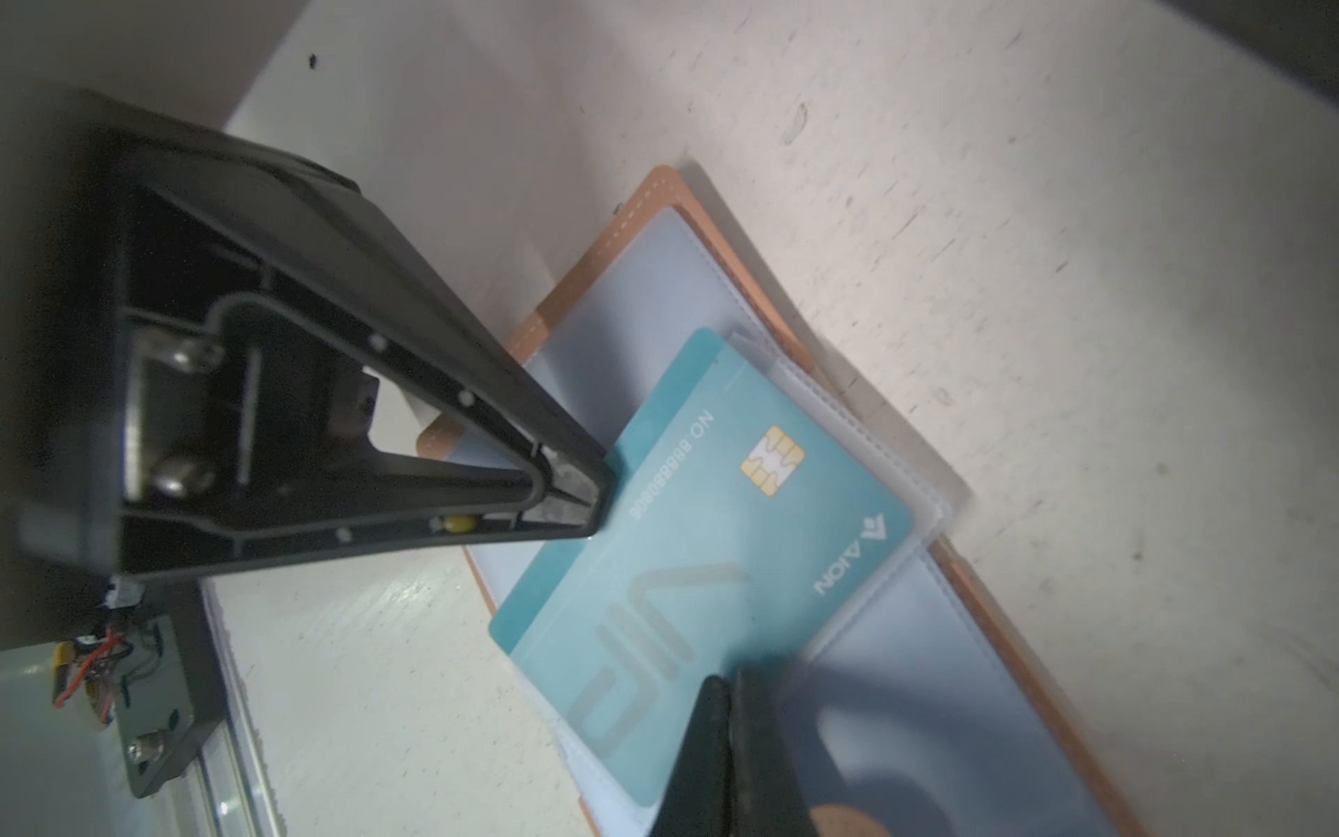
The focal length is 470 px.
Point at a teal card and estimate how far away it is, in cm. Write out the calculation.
Location: (750, 527)
Edges: (554, 707), (813, 421)
Span in pixels = sqrt((813 - 554)**2 + (707 - 421)**2) = 386 px
Actual span ~ 8.0 cm
Distance = focal length * actual span / span in pixels = 470 * 8.0 / 386 = 9.7 cm
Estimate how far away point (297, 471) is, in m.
0.090
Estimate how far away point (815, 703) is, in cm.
8.6
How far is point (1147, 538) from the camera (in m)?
0.073
